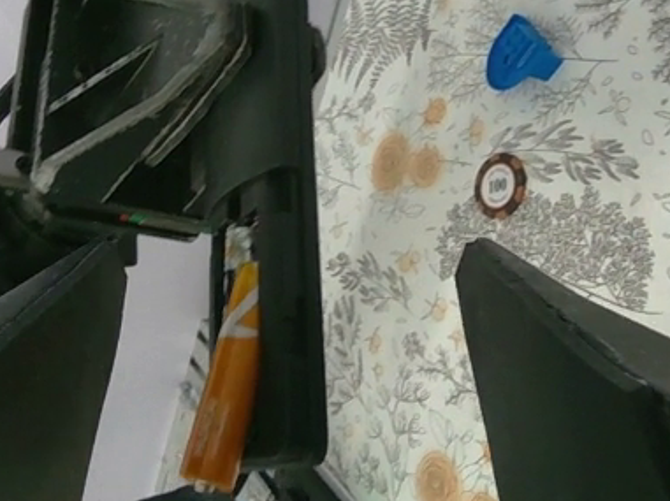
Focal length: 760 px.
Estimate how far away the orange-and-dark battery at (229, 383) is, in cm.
13.6
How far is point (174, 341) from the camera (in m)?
0.779
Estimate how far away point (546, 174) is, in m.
0.432
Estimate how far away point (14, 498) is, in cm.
9.4
